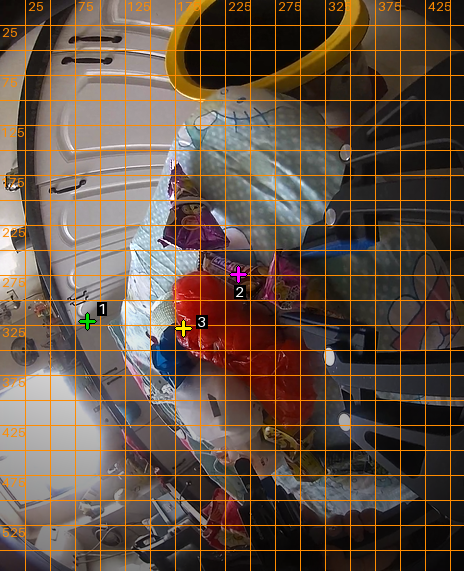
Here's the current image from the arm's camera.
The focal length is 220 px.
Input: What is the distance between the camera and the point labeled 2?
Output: 14 cm
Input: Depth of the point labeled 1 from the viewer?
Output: 132 cm
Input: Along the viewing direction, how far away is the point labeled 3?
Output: 15 cm
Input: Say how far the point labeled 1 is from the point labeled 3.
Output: 157 cm
